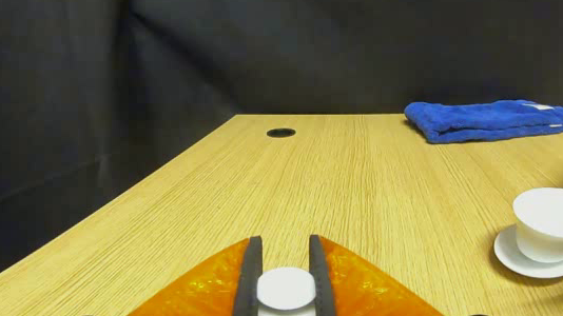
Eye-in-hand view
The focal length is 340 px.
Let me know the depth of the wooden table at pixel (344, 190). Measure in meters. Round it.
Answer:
0.43 m
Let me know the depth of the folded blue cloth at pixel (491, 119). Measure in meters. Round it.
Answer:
0.54 m
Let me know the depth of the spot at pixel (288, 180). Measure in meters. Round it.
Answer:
0.46 m
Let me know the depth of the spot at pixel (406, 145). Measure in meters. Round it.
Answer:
0.56 m
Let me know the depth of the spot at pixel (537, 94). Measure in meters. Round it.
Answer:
0.61 m
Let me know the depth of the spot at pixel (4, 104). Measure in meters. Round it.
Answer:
0.42 m
